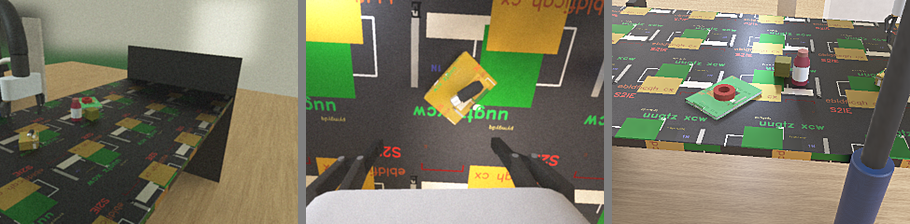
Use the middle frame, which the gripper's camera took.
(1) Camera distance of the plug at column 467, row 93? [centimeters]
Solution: 22
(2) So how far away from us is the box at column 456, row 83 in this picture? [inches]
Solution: 9
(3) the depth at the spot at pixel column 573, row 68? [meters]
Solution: 0.28
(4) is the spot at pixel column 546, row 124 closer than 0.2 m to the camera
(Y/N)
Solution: N
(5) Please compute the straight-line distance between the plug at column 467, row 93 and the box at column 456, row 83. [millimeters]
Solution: 24
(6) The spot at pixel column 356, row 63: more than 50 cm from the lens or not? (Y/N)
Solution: N
